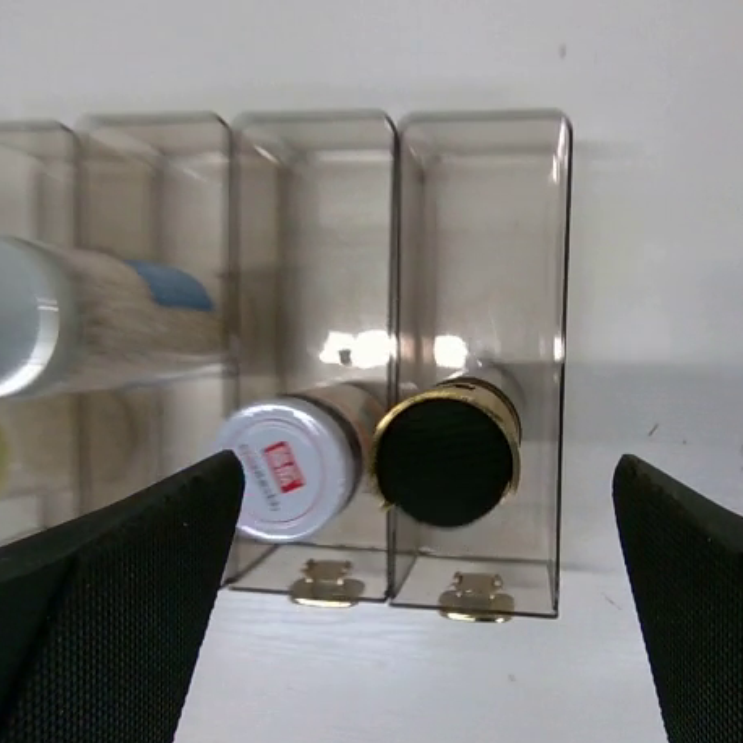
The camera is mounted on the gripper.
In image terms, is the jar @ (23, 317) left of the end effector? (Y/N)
Y.
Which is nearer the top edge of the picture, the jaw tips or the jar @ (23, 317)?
The jar @ (23, 317).
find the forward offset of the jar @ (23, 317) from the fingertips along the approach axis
7.5 centimeters.
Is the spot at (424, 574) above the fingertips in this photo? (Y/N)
N.
